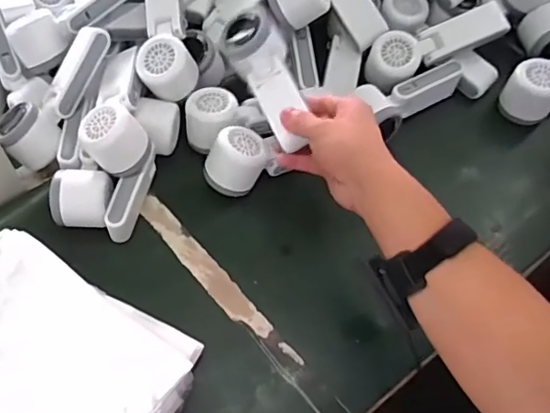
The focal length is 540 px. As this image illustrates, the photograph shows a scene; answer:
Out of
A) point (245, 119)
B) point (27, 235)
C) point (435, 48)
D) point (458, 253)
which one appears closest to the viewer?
point (458, 253)

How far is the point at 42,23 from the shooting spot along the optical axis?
0.610 m

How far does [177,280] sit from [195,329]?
5.8 centimetres

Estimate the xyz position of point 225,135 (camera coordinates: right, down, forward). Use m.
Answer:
(-0.054, -0.070, 0.566)

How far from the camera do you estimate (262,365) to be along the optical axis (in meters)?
0.504

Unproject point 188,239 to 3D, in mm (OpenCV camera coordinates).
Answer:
(-94, 37, 574)

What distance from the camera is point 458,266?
0.416 m

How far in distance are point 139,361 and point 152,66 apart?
314mm

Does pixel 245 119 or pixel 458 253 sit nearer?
pixel 458 253

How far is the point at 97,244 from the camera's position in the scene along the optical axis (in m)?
0.556

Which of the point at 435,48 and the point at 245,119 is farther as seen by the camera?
the point at 435,48

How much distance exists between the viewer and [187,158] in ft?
2.042

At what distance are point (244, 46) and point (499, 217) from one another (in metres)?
0.327

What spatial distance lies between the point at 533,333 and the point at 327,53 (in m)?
0.437

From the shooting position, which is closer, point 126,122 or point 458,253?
point 458,253

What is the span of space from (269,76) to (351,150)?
14.2 cm

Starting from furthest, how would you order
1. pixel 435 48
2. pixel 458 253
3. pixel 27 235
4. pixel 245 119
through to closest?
pixel 435 48 → pixel 245 119 → pixel 27 235 → pixel 458 253

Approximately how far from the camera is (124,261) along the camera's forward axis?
0.552 metres

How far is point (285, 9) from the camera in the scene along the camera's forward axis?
65.2cm

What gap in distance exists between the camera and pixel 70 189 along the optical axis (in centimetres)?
52.8

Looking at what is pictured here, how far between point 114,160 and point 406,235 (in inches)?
11.39

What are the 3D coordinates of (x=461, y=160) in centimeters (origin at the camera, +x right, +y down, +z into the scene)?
(20.8, -4.8, 64.8)

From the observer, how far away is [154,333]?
0.472 m
